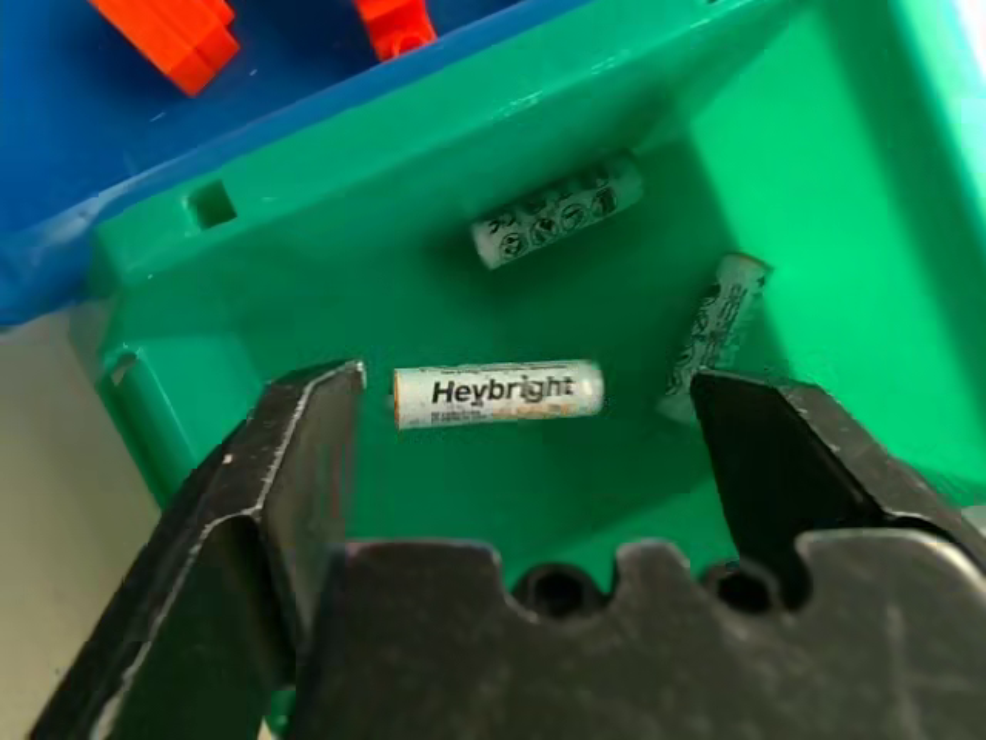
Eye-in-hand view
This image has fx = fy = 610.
wondering how long the battery near <470, 393> is
A: 24 mm B: 11 mm C: 48 mm
C
How wide is the battery near <470, 393>, for grasping purposes?
A: 13 mm B: 25 mm
A
